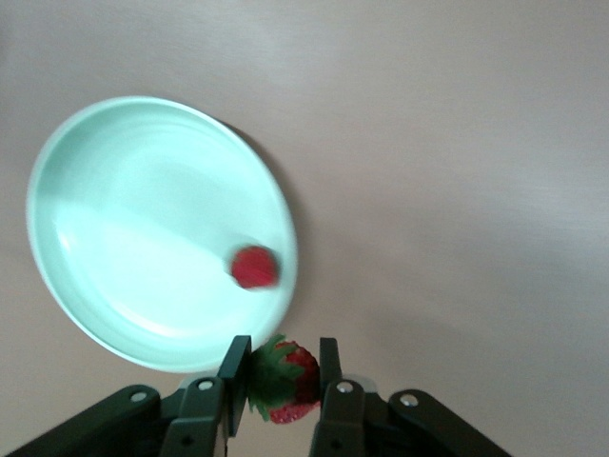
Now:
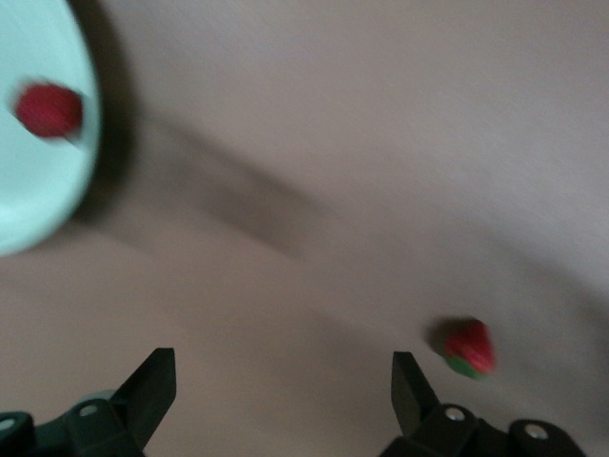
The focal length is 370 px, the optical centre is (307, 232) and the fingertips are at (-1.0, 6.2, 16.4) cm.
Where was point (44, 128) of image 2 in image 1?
[251, 283]
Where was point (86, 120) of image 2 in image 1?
[283, 271]
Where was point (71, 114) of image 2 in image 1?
[272, 271]
